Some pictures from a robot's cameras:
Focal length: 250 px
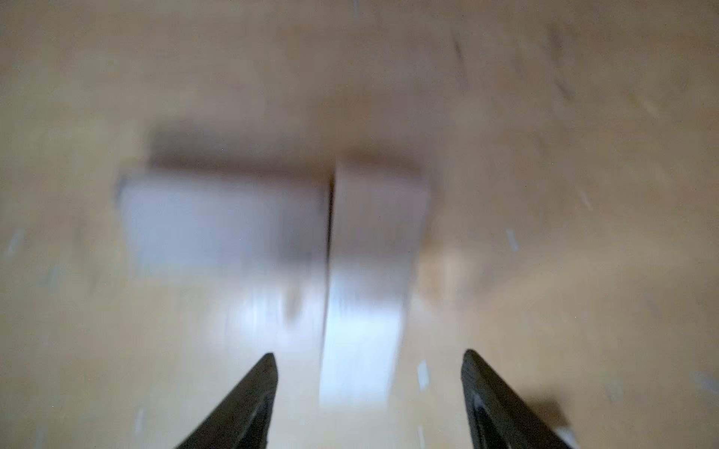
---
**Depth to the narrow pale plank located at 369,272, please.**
87mm

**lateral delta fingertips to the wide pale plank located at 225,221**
42mm to the left

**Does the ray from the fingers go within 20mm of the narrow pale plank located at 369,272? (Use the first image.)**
no

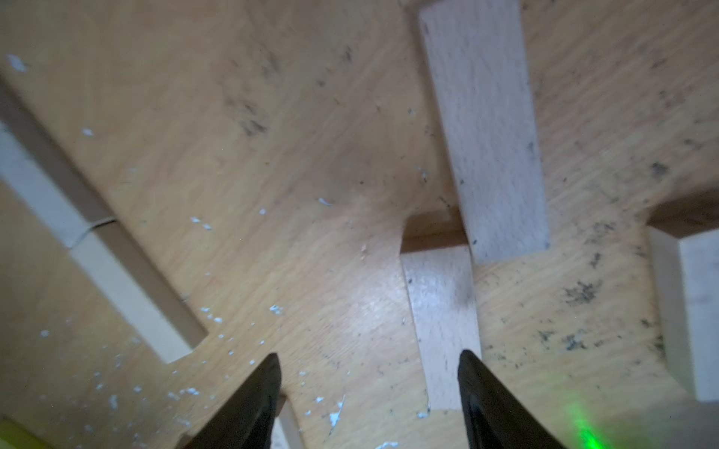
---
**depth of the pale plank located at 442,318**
116mm

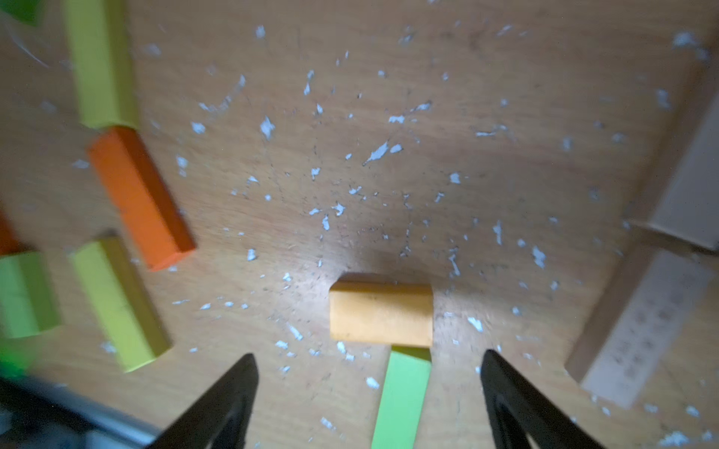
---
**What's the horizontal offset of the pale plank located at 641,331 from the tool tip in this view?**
135mm to the right

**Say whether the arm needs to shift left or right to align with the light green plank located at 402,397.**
right

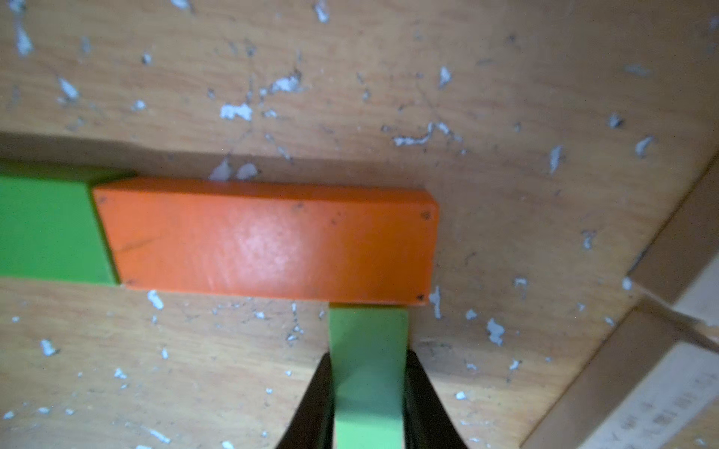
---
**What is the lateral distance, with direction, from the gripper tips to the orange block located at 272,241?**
25mm to the left

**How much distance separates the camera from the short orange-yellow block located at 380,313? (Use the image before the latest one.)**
142mm

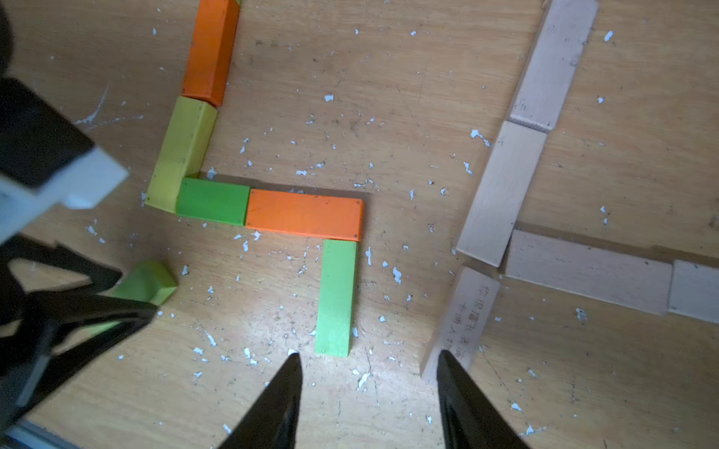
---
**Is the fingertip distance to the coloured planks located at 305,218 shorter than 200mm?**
yes

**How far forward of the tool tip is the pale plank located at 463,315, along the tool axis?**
59mm

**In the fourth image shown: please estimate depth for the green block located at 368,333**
79mm

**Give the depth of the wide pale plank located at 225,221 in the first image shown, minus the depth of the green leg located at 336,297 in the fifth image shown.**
-103mm

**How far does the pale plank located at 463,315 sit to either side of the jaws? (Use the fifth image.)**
63mm to the right

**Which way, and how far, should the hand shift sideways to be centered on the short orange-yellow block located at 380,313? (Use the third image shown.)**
9mm to the right

